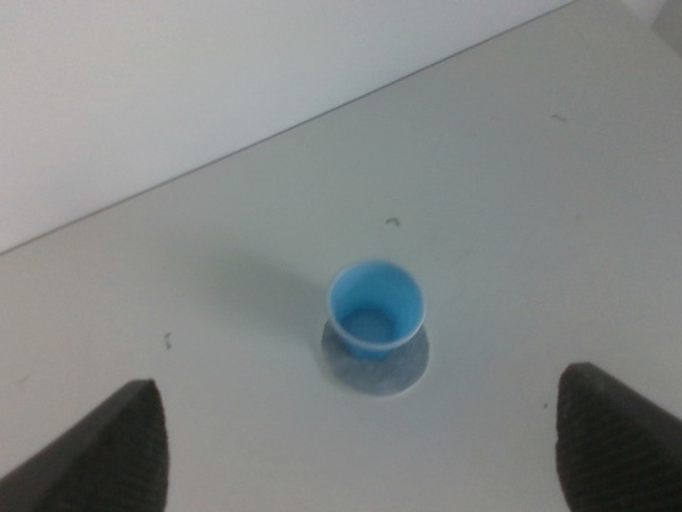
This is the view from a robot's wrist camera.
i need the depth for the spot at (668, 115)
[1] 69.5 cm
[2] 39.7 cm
[1]
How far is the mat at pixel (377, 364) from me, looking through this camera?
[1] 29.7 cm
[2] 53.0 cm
[2]
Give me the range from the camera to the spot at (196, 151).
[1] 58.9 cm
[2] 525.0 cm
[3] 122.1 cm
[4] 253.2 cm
[1]
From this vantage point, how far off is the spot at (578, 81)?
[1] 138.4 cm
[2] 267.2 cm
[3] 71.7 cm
[3]
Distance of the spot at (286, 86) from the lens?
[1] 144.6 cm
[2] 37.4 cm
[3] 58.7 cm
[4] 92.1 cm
[3]
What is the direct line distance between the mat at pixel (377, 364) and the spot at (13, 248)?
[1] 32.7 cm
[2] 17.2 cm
[1]
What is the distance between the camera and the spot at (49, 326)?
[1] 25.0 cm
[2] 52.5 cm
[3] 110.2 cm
[2]
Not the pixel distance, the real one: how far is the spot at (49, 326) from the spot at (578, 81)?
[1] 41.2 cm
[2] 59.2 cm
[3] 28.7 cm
[2]
